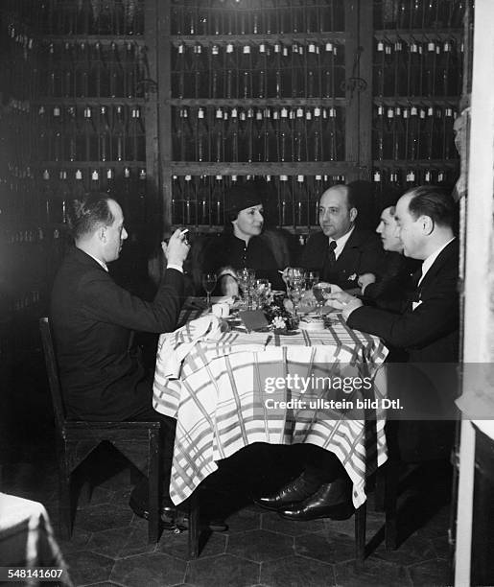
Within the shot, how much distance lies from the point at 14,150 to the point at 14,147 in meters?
0.02

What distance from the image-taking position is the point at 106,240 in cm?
302

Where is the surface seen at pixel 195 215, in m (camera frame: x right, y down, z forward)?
(-0.41, -0.61, 5.37)

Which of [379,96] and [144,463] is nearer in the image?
[144,463]

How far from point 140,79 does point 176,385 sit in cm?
324

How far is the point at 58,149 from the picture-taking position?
5336mm

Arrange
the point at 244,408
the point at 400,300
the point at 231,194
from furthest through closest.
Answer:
1. the point at 231,194
2. the point at 400,300
3. the point at 244,408

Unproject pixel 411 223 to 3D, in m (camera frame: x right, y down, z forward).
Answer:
(0.74, -0.31, 3.08)

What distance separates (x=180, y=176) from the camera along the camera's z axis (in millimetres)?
5379

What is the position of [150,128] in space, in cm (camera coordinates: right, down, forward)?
(-75, -128, 527)

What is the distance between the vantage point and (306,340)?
261cm

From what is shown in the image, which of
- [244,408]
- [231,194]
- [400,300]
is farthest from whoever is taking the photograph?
[231,194]

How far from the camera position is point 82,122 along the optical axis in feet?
17.5

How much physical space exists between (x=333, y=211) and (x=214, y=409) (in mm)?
2313

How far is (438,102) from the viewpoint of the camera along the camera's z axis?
17.0 ft

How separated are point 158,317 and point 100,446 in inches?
54.9

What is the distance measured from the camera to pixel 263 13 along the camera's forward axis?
206 inches

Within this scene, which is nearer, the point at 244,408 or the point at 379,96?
the point at 244,408

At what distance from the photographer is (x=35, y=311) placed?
5.07 metres

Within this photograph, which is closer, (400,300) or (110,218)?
(110,218)

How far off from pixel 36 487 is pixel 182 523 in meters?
0.90

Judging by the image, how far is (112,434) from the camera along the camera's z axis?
2771 mm

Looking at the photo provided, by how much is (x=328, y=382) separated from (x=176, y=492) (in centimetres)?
73
